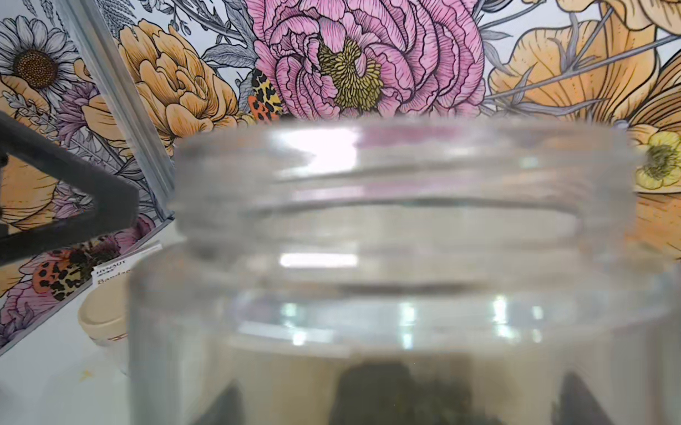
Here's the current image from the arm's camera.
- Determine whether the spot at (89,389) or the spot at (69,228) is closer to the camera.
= spot at (69,228)
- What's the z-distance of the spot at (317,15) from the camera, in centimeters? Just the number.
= 46
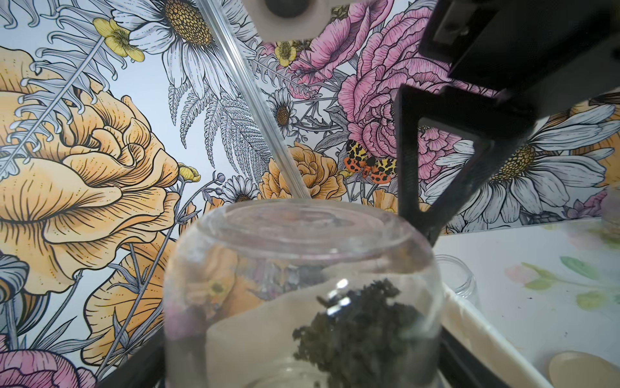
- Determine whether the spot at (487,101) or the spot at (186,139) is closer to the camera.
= spot at (487,101)
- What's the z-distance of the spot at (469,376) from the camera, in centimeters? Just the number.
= 6
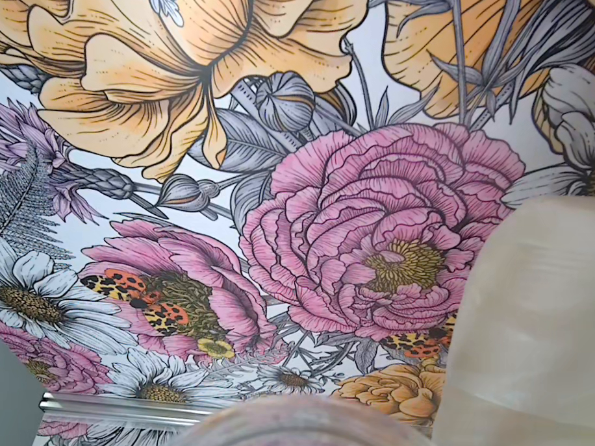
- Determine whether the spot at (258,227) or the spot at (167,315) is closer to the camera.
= spot at (258,227)
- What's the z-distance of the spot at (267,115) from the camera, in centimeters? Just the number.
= 40
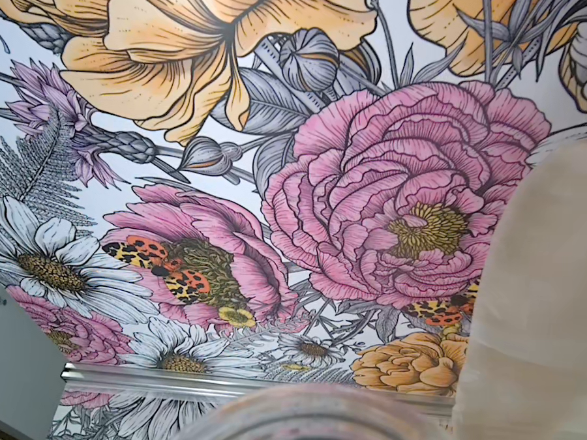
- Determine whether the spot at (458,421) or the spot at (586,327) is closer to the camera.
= spot at (586,327)
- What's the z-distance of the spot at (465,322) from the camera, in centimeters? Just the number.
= 63
